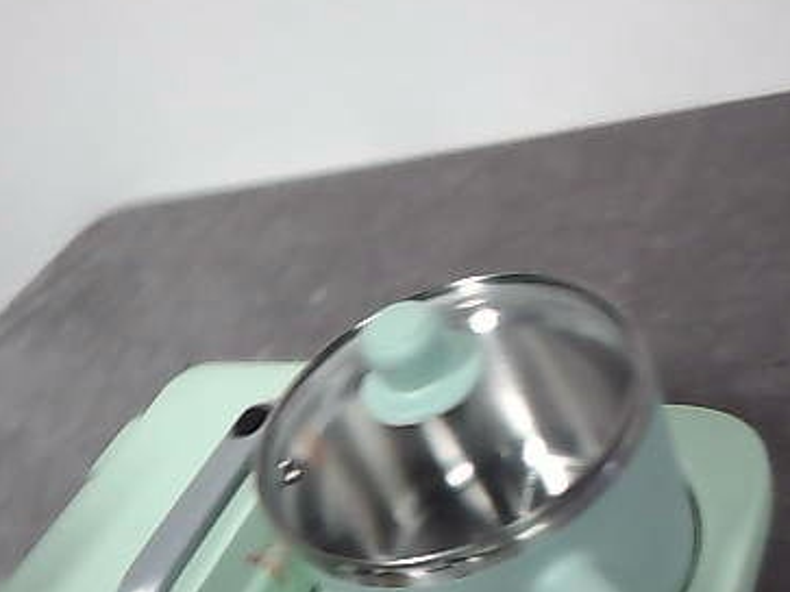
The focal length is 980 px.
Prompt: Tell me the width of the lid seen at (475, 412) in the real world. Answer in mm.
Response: 94 mm

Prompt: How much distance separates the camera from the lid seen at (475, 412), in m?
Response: 0.348 m

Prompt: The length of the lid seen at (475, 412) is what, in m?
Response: 0.147 m

